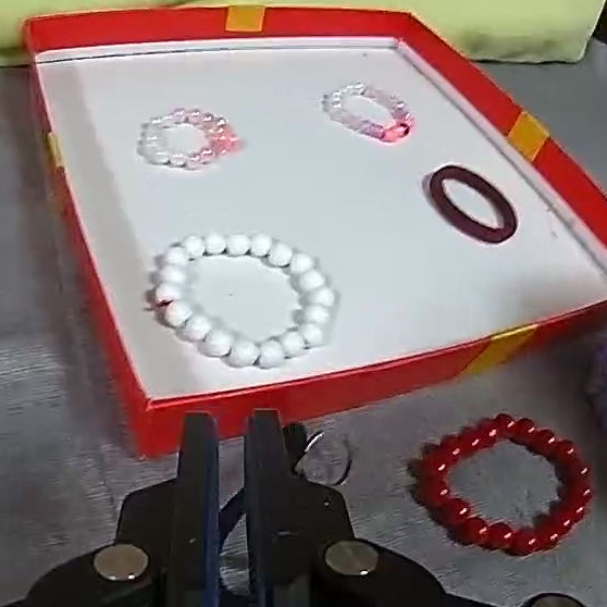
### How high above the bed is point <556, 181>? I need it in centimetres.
2.0

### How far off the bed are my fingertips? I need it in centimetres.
7.4

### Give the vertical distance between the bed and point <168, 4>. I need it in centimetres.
3.2

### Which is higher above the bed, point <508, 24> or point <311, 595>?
point <311, 595>

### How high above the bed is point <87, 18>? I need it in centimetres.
3.0

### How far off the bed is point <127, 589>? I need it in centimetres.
10.9

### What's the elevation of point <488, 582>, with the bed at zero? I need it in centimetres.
0.0

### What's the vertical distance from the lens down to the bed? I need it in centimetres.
18.7

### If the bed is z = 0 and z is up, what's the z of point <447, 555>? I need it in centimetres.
0.0

